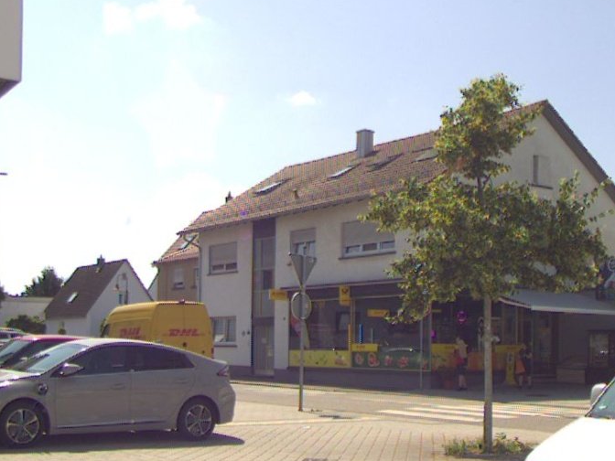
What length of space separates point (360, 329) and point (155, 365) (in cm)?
2682

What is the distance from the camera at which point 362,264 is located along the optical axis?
33.7m

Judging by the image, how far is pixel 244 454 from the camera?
37.1 ft

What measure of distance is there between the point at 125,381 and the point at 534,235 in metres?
5.96

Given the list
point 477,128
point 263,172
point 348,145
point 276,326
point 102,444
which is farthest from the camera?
point 263,172

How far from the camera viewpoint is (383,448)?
474 inches

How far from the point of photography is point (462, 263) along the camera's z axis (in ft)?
38.8

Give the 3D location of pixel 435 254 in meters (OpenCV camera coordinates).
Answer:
(1.66, 0.32, 11.94)

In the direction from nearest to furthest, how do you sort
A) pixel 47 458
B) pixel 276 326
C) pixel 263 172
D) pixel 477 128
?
pixel 47 458 → pixel 477 128 → pixel 276 326 → pixel 263 172

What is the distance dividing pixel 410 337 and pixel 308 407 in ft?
60.3

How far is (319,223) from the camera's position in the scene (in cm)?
3590

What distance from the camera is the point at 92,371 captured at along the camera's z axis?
40.9 feet

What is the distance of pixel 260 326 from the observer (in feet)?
131

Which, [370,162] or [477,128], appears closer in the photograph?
[477,128]

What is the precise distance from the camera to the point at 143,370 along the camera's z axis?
12.9 meters

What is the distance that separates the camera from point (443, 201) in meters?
11.7

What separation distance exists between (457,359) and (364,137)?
14024 millimetres

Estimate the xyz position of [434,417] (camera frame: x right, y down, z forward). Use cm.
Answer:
(245, 350, 1739)

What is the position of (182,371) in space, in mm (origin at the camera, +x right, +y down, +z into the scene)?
(-1883, 2037, 13288)

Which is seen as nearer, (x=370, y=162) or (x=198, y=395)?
(x=198, y=395)

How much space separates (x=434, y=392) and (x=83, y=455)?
16.7 m

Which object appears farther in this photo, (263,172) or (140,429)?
(263,172)

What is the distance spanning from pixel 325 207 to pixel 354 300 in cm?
601
